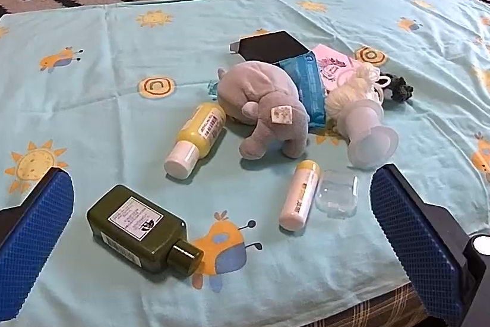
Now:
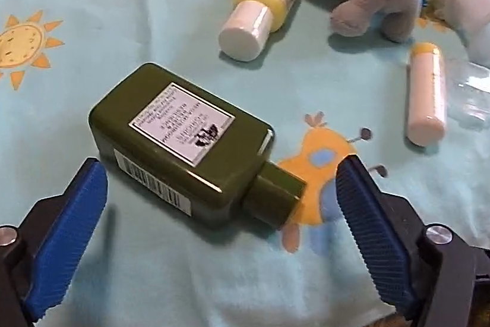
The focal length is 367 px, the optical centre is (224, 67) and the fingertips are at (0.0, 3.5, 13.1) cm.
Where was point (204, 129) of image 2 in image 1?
[146, 222]
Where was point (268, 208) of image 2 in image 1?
[182, 264]
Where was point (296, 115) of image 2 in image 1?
[209, 213]
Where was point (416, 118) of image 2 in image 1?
[283, 215]
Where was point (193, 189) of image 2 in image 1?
[140, 252]
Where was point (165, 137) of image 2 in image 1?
[126, 226]
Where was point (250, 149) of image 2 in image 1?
[169, 232]
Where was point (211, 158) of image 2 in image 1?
[149, 236]
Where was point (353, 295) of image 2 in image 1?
[238, 318]
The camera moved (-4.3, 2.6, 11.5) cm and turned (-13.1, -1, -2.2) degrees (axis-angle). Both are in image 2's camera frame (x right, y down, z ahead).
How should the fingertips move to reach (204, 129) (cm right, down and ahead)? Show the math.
In image 1: (146, 222)
Lens distortion: too large to triangulate
Depth: about 12.7 cm
Right of the camera = (x - centre x) * depth / focal length = (204 - 224) * 12.7 / 367 = -0.7 cm
Down from the camera = (y - centre y) * depth / focal length = (129 - 67) * 12.7 / 367 = 2.1 cm
Offset = (right, down, depth) - fingertips = (-0.7, 2.1, 12.7) - (0.0, 3.5, 13.1) = (-0.7, -1.4, -0.4) cm
Would closing now pinch that exact spot? maybe
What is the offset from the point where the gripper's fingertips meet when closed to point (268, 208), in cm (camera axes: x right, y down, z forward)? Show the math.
In image 1: (182, 264)
Lens distortion: too large to triangulate
Depth: about 12.0 cm
Right of the camera: about 1.5 cm
Down from the camera: about 4.9 cm
Offset = (right, down, depth) - fingertips = (1.5, 4.9, 12.0) - (0.0, 3.5, 13.1) = (1.5, 1.4, -1.1) cm
Would closing now pinch that exact spot? maybe
